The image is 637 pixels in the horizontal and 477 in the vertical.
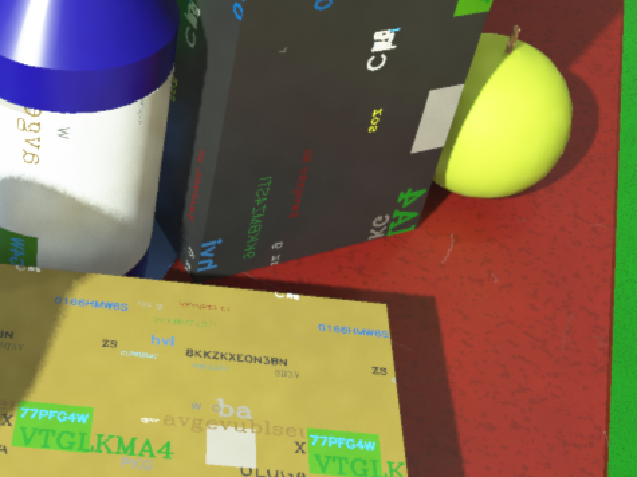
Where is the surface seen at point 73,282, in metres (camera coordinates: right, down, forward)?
(-0.069, 0.012, 0.330)

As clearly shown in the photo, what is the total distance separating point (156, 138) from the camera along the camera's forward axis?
1.104 ft

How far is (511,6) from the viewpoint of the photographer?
0.559m

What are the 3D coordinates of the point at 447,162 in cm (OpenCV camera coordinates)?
(4.5, -2.7, 42.0)

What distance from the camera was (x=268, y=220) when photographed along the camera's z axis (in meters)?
0.382

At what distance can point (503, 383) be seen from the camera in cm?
38.1

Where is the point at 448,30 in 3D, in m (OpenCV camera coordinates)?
(0.039, -0.063, 0.363)

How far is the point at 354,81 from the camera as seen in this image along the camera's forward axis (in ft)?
1.172

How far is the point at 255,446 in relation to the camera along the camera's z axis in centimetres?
30.1

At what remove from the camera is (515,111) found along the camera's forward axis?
1.342 feet

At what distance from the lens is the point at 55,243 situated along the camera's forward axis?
0.337m

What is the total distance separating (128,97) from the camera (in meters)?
0.312
